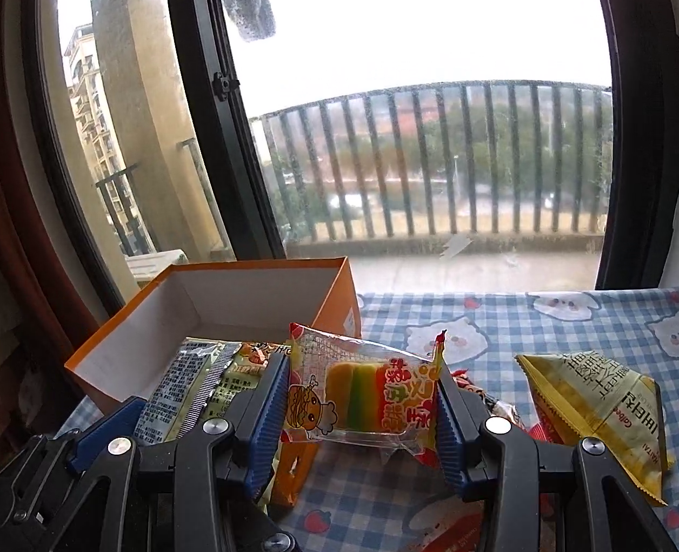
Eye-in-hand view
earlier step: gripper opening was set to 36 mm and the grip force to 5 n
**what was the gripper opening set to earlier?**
it was set to 36 mm.

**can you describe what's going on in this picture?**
a two-jawed gripper is holding a small clear packet with red writing and a cartoon character on it. around it are other snack packets and an open box, all in front of a big window. outside there's a balcony railing and some blurry greenery.

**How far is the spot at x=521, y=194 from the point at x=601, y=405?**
47.0 cm

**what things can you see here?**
there's a gripper, several snack packets, an open orange and white box, a patterned tablecloth, a window and a balcony railing.

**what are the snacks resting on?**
a blue and white checked tablecloth

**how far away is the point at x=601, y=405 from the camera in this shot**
15.4 cm

